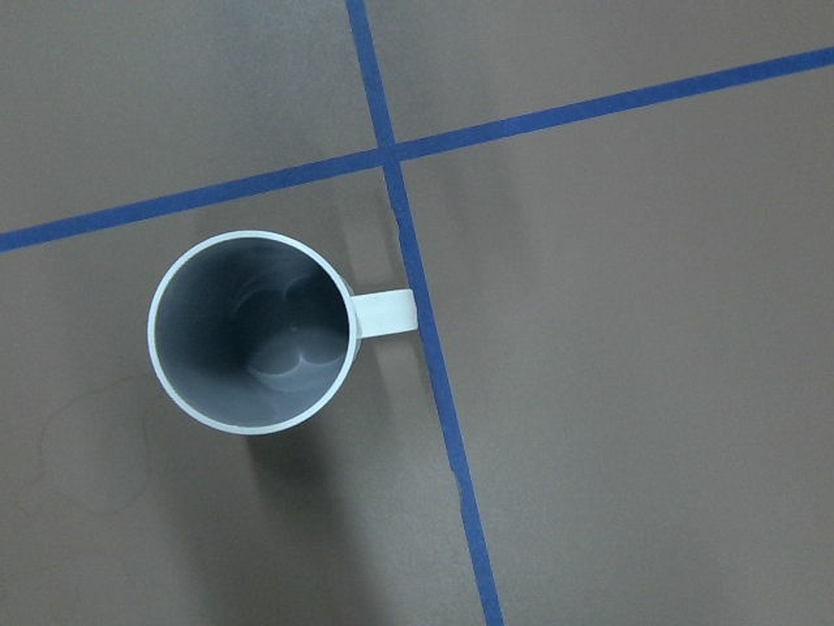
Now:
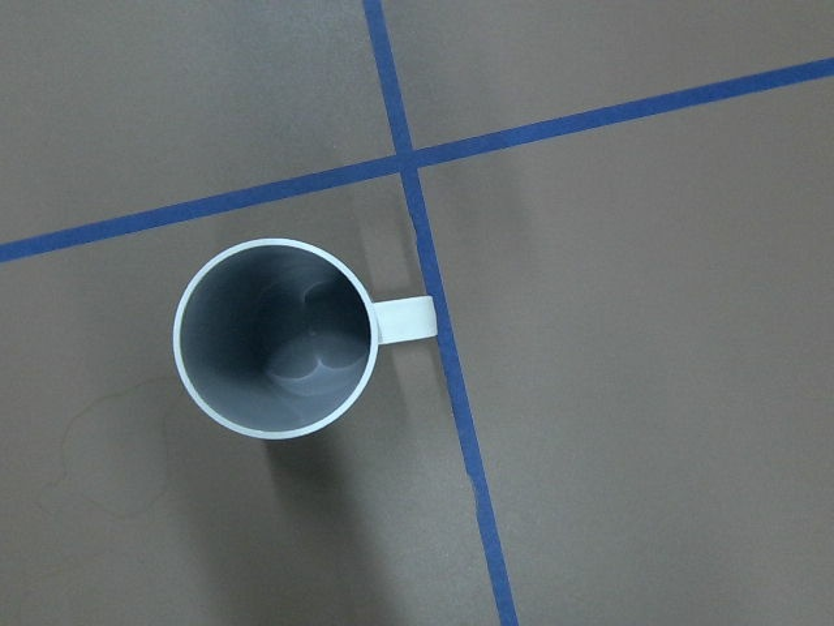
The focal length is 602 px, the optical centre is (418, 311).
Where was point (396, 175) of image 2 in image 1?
[378, 168]
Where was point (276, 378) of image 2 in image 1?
[257, 374]
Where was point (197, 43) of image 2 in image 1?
[176, 35]
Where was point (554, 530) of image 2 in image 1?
[539, 526]
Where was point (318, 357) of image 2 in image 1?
[300, 353]
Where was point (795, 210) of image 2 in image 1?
[779, 203]
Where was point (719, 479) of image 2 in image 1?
[705, 474]
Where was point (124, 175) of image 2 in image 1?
[102, 169]
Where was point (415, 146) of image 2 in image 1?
[396, 139]
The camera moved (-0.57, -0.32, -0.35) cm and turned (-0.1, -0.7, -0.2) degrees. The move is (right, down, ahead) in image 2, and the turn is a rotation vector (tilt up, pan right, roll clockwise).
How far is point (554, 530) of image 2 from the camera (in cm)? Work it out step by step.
Same point in image 1: (539, 526)
Lens distortion: small
Without the rotation = (539, 526) rotated by (0.1, 0.7, 0.2) degrees = (546, 526)
Shift in x = 546 - 554 = -8 px, too small to triangulate
Depth: about 34.6 cm
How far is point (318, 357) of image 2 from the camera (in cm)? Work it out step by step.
Same point in image 1: (300, 353)
Lens distortion: small
Without the rotation = (300, 353) rotated by (0.1, 0.7, 0.2) degrees = (307, 351)
Shift in x = 307 - 318 = -11 px
Pixels from centre = 307 - 418 = -111 px
Depth = (focal length * move right - pixels from centre * move ahead) / shift = (602 * (-0.57) - (-111) * (-0.35)) / (-11) = (-343.14 - 38.85) / (-11) = -381.99 / (-11) = 34.7 cm
